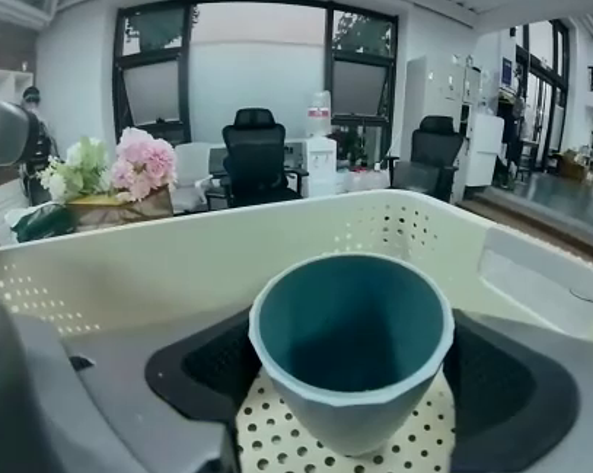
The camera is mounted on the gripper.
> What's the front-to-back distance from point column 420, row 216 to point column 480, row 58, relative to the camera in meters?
Approx. 1.67 meters
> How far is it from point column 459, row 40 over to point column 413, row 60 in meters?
Approx. 1.07 meters
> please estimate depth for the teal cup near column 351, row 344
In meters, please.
Approx. 0.11 meters
